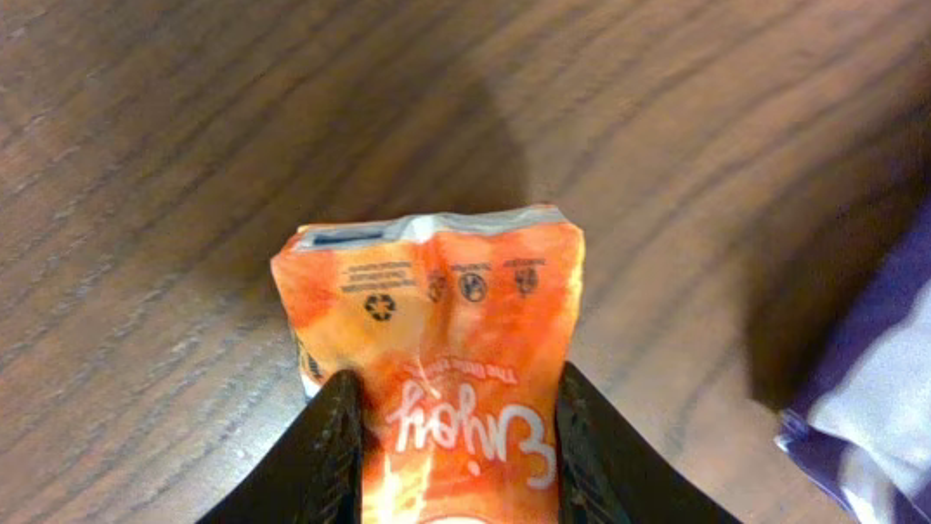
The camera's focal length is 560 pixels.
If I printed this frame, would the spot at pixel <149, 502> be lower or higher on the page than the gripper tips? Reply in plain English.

In the frame, the spot at pixel <149, 502> appears lower than the gripper tips.

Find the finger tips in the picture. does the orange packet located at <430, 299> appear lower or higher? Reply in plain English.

In the picture, the orange packet located at <430, 299> appears higher than the finger tips.

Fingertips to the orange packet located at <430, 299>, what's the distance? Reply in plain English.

Straight-line range from the fingertips to the orange packet located at <430, 299>: 2.4cm.

